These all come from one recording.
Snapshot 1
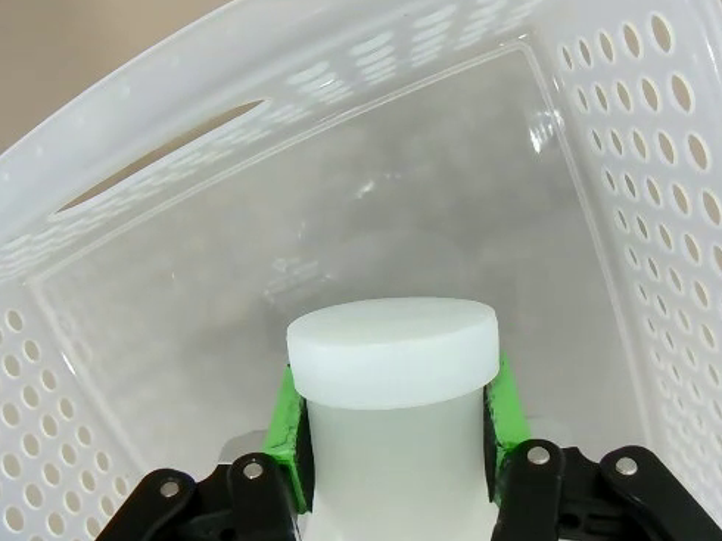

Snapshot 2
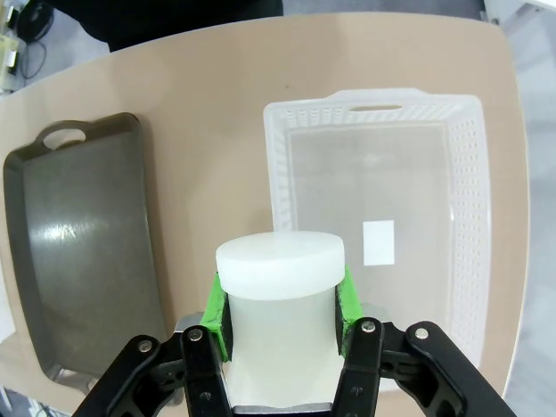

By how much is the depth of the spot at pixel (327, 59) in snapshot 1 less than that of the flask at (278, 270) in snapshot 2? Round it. 3 centimeters
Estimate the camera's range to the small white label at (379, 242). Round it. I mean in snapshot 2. 35 centimeters
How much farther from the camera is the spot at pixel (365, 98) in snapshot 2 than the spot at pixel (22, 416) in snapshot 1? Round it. 13 centimeters
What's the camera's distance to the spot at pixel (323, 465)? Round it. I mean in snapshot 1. 12 centimeters
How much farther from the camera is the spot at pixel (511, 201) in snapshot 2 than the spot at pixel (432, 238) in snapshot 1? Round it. 18 centimeters
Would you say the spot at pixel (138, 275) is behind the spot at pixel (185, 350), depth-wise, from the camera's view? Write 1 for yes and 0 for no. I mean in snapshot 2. 1
